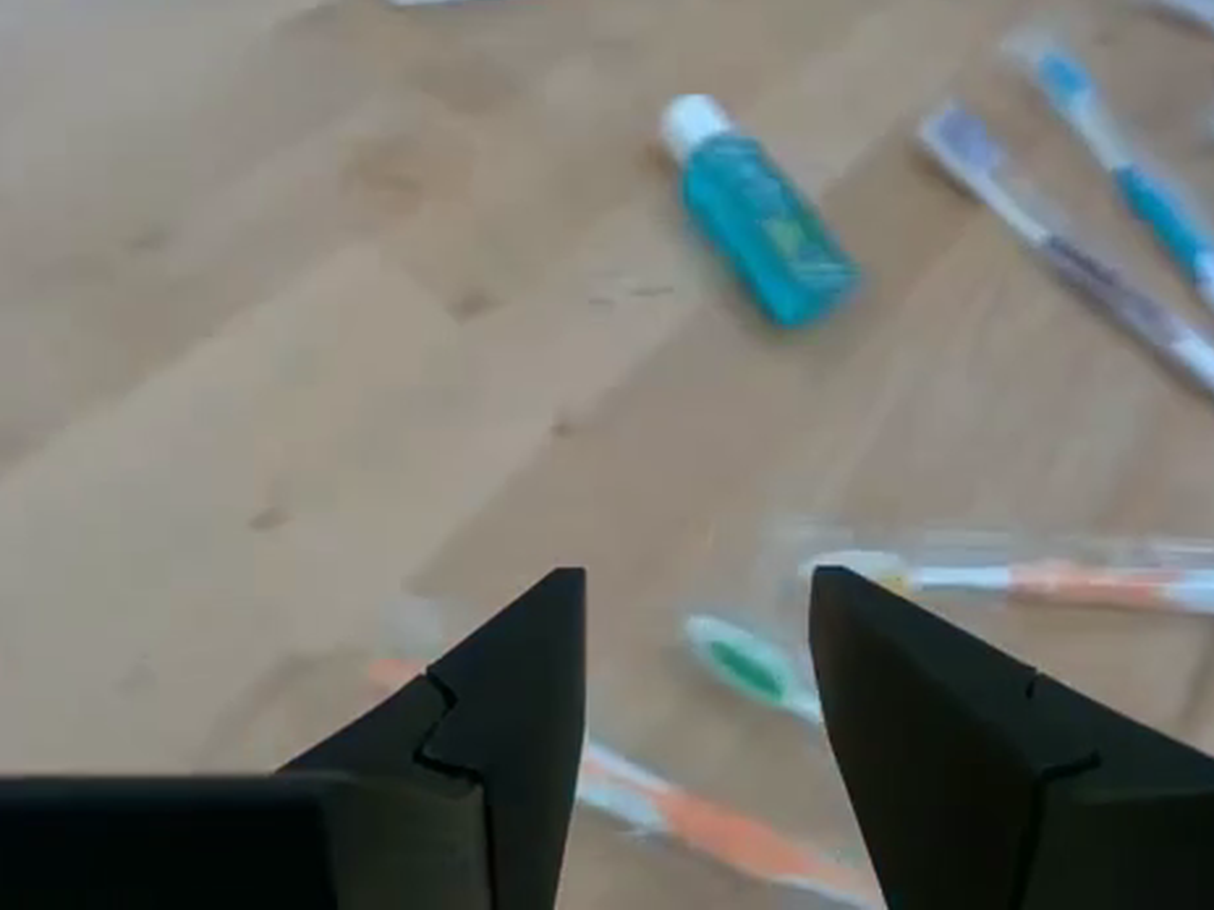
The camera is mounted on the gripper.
The blue bottle near 752,213 is roughly 33 mm across.
Measured in 3D, the distance from the blue bottle near 752,213 to the green-bristled toothbrush near 752,665 is 147 mm.
Looking through the camera, the green-bristled toothbrush near 752,665 is about 223 mm away.
